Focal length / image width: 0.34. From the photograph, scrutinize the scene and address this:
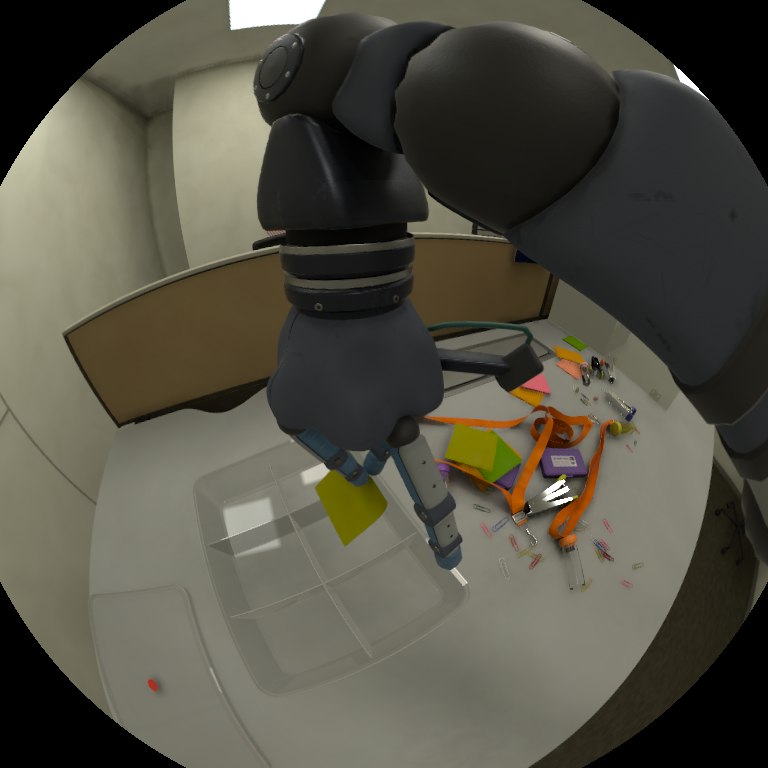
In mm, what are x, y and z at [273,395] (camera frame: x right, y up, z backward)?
(-52, -5, -116)

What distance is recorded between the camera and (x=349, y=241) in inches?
3.14

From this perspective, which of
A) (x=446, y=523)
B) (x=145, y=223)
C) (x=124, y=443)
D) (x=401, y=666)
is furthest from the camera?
(x=145, y=223)

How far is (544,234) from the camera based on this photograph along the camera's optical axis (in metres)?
0.04

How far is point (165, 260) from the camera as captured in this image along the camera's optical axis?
1947 mm

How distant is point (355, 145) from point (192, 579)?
0.46m

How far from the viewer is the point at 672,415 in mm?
435

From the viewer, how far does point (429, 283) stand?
0.60 metres

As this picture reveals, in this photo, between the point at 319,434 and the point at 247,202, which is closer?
the point at 319,434

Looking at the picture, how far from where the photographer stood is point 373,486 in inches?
8.41

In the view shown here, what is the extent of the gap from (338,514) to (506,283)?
0.77 meters

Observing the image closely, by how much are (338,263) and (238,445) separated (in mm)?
430

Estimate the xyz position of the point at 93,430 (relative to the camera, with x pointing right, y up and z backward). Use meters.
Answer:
(-1.633, -0.261, -0.780)

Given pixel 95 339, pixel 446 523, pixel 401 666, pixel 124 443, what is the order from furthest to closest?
1. pixel 124 443
2. pixel 95 339
3. pixel 401 666
4. pixel 446 523

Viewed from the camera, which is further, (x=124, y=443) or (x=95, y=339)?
(x=124, y=443)

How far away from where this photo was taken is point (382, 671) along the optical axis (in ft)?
0.52

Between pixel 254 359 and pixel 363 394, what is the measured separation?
0.51m

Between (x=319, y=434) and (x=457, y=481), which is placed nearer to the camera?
(x=319, y=434)

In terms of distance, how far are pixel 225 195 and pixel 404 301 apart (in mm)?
2423

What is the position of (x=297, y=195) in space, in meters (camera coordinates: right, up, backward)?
(-0.028, 0.061, -0.065)

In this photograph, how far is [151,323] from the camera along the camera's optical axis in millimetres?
365

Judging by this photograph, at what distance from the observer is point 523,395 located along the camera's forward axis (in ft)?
1.66

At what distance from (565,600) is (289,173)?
0.47m
